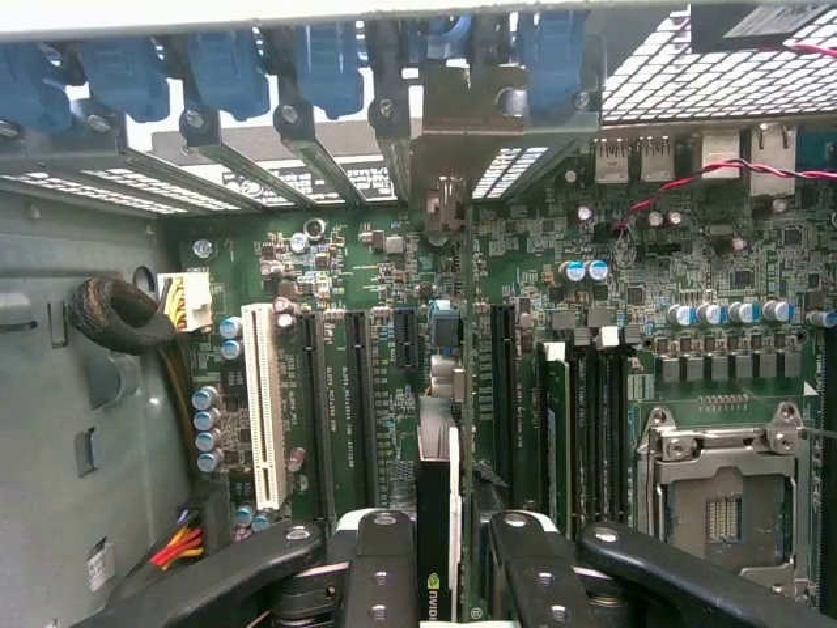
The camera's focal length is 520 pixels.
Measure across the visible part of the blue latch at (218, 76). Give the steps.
Physical span ≈ 1.3 cm
Opposite edges: (195, 83), (260, 65)
Span in the image = √((260 − 195)² + (83 − 65)²) = 67 px
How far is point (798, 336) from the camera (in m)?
0.22
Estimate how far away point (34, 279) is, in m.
0.15
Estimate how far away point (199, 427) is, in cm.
21.9
